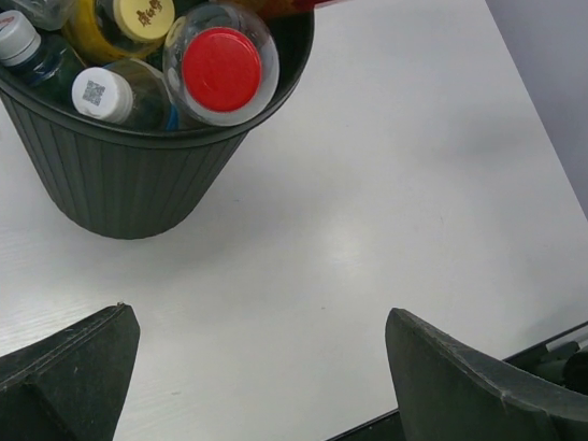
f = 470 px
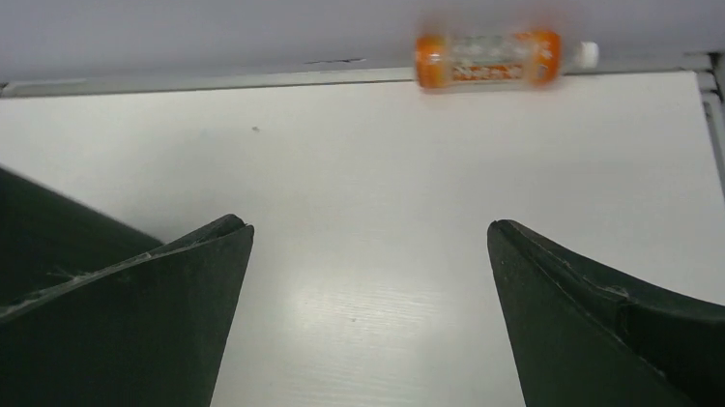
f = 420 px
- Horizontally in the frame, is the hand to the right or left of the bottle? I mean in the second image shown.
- left
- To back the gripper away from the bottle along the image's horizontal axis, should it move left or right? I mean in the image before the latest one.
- right
